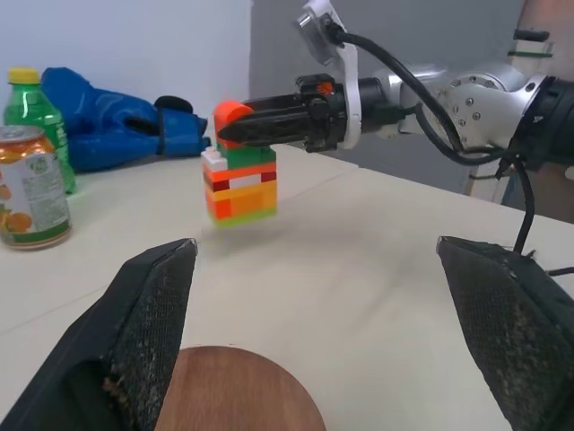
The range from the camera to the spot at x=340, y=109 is 11.3 in.
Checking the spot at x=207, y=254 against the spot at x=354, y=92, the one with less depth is the spot at x=354, y=92.
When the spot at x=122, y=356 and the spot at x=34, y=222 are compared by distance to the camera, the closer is the spot at x=122, y=356.
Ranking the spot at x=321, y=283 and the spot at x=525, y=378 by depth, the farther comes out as the spot at x=321, y=283.
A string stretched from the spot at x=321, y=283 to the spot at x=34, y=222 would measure 11.1 in.
